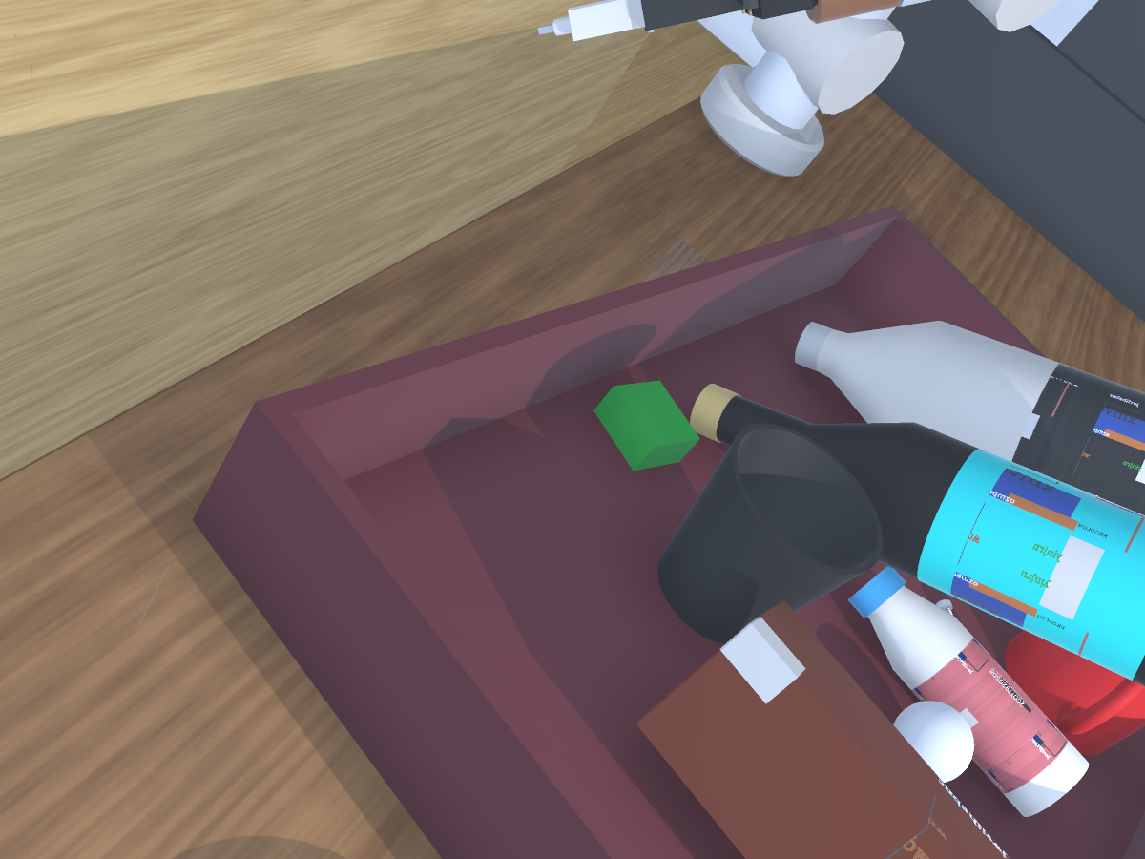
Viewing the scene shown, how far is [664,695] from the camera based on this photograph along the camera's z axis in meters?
0.553

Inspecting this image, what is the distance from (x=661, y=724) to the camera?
494 millimetres

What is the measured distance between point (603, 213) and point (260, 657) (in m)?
0.452

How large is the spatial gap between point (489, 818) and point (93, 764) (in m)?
0.135

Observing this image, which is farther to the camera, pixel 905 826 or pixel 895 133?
pixel 895 133

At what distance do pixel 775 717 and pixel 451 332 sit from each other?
11.06 inches

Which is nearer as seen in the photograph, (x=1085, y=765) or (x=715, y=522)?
(x=715, y=522)

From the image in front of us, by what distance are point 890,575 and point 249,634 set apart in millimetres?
346

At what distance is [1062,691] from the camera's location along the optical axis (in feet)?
2.224

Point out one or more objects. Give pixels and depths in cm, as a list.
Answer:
- cup (746, 555): 54.7 cm
- block (646, 425): 64.5 cm

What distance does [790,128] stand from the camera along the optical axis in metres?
1.003

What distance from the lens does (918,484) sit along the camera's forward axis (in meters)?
0.604

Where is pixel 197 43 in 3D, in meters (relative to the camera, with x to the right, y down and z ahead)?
(-0.202, -0.208, 0.648)

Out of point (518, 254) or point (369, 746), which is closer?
point (369, 746)

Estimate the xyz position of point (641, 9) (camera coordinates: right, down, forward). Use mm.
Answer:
(43, -263, 752)

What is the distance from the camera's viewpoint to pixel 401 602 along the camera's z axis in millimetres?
420

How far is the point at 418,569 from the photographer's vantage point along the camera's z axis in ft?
1.724

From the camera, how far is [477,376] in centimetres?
54.8
